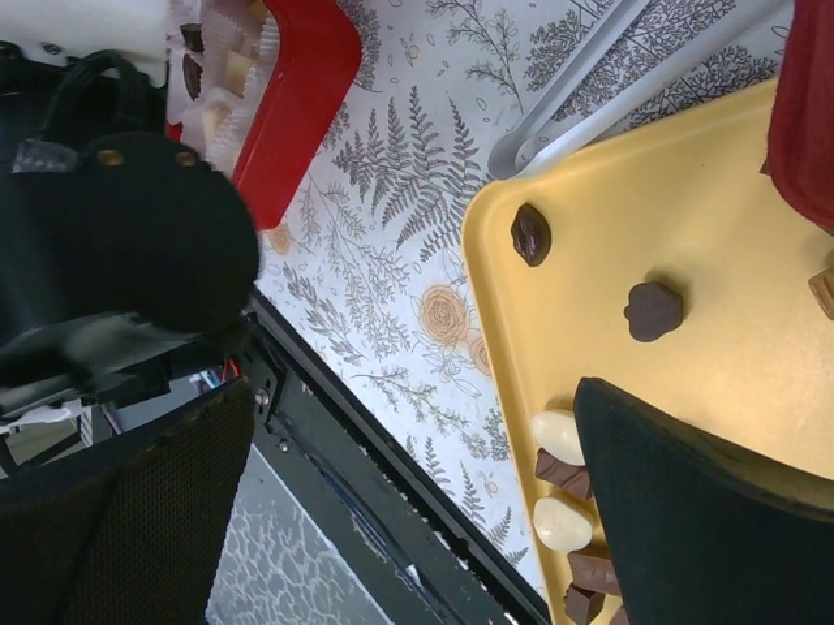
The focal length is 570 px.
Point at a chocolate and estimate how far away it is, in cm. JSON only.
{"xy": [531, 233], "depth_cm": 29.1}
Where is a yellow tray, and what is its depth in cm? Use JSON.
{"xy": [811, 387], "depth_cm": 23.2}
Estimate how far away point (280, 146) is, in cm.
37.9
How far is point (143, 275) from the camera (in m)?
0.134
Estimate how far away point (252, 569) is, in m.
0.635
